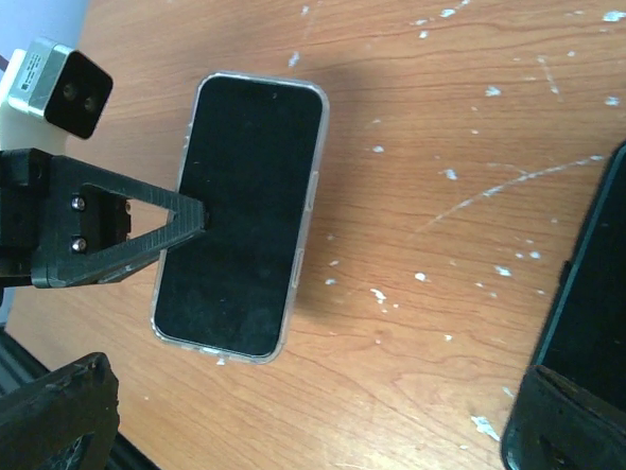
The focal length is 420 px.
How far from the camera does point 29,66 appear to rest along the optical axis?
8.26 inches

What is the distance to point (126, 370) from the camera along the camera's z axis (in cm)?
36.3

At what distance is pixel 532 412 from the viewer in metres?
0.089

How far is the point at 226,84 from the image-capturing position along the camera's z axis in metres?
0.223

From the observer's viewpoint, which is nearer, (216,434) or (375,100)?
(375,100)

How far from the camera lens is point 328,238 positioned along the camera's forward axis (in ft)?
0.844

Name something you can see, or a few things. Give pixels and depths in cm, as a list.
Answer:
- phone (244,218): 21.6 cm

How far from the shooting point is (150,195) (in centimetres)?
21.4

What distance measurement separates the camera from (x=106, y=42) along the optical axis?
0.505 m

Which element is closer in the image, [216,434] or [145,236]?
[145,236]

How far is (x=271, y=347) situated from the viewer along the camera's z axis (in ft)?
0.683

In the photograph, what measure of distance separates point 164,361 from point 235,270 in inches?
6.48

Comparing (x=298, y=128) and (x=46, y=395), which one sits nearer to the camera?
(x=46, y=395)

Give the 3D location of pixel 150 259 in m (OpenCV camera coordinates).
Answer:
(-0.090, 0.013, 0.228)

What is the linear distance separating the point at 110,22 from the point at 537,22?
0.499m

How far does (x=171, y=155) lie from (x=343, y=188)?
196 mm

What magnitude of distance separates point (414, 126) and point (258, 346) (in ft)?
0.481

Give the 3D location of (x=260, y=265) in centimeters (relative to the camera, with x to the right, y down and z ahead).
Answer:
(-2.7, 1.6, 21.3)
